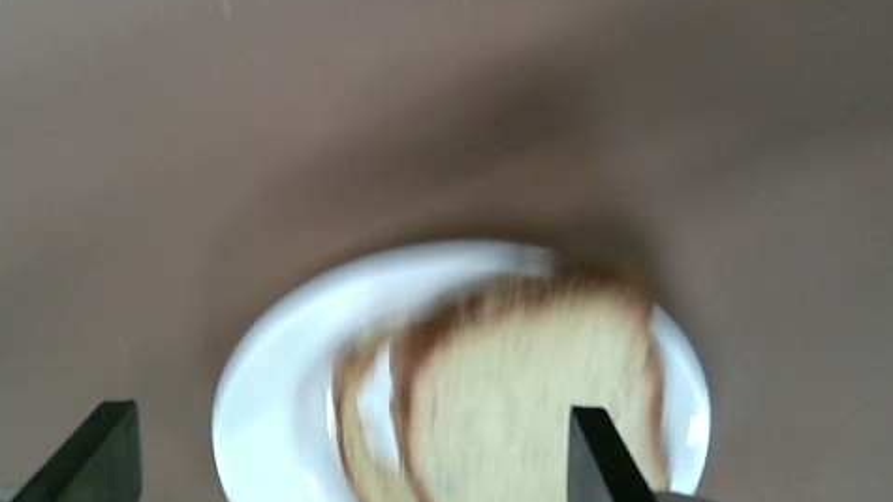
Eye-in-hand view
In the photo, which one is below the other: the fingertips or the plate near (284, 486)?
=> The plate near (284, 486).
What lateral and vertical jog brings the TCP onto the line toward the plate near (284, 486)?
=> 5.0 centimeters to the left, 13.0 centimeters down.
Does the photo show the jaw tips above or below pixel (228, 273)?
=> Below.
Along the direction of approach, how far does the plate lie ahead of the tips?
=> 19.1 centimeters.
